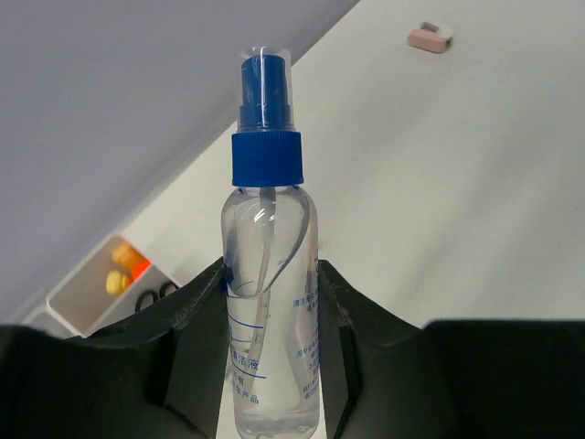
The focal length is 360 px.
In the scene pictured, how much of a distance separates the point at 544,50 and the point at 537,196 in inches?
10.18

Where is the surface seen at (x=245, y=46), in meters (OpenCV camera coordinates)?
(-0.070, -0.288, 0.573)

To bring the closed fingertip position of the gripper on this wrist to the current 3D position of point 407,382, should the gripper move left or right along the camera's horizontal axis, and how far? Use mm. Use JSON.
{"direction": "right", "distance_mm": 20}

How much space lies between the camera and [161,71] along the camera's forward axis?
48.5 centimetres

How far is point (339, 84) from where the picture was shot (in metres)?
0.585

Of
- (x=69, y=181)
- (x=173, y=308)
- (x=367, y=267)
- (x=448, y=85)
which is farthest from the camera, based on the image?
(x=448, y=85)

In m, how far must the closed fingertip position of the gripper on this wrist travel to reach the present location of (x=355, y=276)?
0.300

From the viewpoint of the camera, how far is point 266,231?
0.104 m

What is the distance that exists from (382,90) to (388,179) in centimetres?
16.9

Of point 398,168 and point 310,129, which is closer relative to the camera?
point 398,168

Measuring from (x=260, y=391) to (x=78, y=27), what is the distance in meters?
0.436

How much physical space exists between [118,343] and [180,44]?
51.5 cm

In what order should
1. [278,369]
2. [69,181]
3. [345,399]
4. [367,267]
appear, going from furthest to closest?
[69,181]
[367,267]
[278,369]
[345,399]

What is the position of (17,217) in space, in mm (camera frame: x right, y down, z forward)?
(-340, -10, 444)

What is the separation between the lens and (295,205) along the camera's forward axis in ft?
0.349

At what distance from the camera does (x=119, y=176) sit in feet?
1.721

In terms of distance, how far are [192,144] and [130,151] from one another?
0.108 m

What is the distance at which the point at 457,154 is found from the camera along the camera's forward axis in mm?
479

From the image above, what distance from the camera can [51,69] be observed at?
1.263 feet

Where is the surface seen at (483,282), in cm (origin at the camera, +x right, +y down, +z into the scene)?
(21.9, 6.4, 39.8)

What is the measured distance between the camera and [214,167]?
559 mm

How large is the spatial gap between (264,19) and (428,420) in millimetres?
642

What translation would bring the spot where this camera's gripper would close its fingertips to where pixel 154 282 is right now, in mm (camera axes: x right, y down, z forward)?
(-136, 43, 226)

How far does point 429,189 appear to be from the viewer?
46.5 centimetres

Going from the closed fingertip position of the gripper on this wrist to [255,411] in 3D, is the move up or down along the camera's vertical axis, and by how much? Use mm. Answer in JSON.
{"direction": "down", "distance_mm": 46}

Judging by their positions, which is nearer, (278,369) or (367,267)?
(278,369)

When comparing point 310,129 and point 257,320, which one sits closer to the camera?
point 257,320
